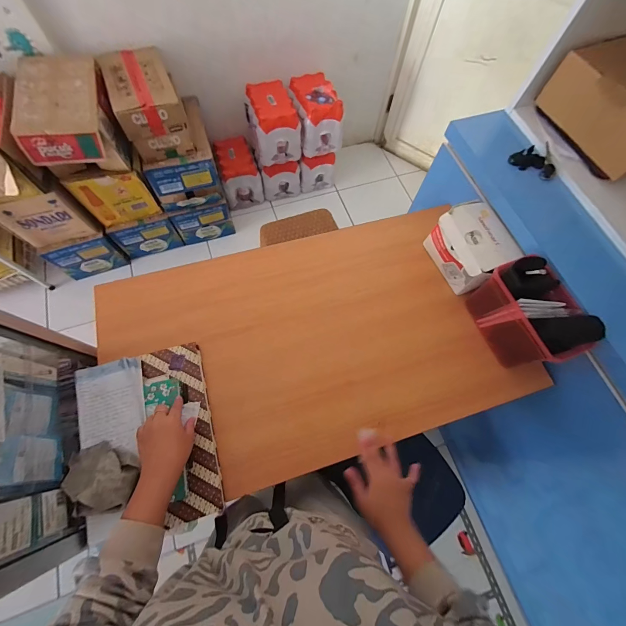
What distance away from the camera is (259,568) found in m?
0.313

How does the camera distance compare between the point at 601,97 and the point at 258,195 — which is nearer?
the point at 601,97

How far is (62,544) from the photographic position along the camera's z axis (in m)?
0.439

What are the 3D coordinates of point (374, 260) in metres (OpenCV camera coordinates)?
(0.150, -0.128, 0.715)

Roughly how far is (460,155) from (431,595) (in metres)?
0.841

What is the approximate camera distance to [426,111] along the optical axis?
5.085ft

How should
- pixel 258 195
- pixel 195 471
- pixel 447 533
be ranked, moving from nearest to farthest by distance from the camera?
pixel 195 471
pixel 447 533
pixel 258 195

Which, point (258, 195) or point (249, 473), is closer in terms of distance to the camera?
point (249, 473)

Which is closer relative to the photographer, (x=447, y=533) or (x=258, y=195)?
(x=447, y=533)

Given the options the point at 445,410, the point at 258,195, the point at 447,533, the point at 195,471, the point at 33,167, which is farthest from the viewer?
the point at 258,195

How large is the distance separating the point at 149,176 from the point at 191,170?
16.6 centimetres

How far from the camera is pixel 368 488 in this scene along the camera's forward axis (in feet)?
1.661

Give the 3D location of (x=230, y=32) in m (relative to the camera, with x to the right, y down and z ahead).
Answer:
(-0.355, -1.213, 1.269)

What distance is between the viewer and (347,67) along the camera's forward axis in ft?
4.744

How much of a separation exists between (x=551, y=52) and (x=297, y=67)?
1.195 metres

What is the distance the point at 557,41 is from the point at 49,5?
4.927 ft

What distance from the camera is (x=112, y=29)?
3.564 feet

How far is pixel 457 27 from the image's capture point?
4.176ft

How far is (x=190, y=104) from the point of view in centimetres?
128.1

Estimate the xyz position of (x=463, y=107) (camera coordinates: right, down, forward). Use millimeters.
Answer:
(726, -991, 1417)

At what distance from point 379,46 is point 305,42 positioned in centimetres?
35.5

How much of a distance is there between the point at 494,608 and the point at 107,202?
219.3cm

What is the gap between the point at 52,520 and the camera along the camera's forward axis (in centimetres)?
43.0
